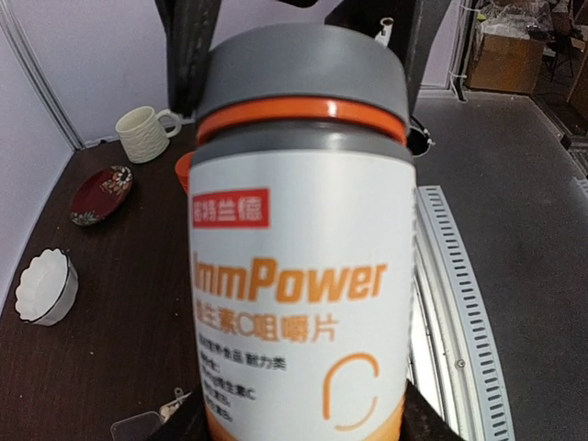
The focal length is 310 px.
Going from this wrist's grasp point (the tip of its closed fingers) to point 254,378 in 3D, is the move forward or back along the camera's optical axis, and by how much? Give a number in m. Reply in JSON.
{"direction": "back", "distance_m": 0.043}

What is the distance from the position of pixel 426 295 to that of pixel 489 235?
0.149 meters

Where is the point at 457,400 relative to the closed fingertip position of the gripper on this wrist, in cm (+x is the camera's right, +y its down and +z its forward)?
(17.4, 13.9, 19.1)

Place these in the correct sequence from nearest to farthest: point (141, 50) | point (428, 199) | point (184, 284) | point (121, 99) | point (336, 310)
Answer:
point (336, 310) → point (184, 284) → point (428, 199) → point (141, 50) → point (121, 99)

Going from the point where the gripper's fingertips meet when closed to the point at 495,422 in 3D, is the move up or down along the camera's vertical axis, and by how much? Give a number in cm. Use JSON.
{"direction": "down", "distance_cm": 16.6}

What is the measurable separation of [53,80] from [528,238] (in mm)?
1076

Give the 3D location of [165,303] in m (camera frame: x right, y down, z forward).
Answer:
(-0.189, 0.102, 0.393)

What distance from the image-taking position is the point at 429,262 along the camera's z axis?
1.288 feet

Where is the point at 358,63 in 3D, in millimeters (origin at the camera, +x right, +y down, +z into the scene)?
(10, -30, 50)

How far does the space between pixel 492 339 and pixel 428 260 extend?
0.138 metres

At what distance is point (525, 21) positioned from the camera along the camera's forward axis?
48.4 cm

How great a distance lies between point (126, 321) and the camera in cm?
37.9

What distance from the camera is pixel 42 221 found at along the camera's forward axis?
0.526 meters

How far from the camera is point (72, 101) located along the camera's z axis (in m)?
0.610

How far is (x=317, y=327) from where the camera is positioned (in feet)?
0.157

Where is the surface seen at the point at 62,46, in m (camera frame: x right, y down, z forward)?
(-0.564, -0.433, 0.489)

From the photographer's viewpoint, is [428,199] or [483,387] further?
[428,199]

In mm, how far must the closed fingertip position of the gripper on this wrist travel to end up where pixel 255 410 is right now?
47

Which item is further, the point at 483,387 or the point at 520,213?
the point at 520,213

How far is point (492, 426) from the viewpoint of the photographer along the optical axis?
25.6 cm

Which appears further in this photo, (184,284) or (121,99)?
(121,99)

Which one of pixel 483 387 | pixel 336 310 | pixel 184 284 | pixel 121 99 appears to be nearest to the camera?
pixel 336 310

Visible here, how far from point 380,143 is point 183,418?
0.261ft

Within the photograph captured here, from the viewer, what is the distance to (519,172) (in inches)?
18.69

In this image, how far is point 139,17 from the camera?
1.583ft

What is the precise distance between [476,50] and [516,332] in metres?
0.610

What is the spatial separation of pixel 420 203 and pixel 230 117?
1.458 feet
